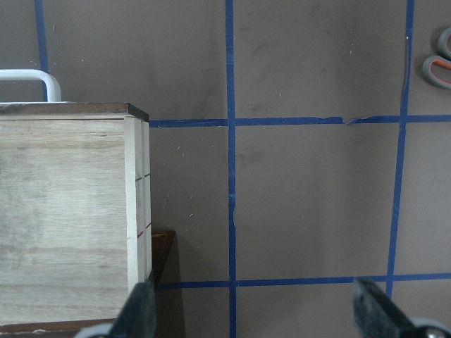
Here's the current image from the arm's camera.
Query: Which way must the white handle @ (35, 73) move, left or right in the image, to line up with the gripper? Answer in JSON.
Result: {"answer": "right"}
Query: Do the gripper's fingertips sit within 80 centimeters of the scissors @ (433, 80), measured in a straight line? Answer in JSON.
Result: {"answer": true}
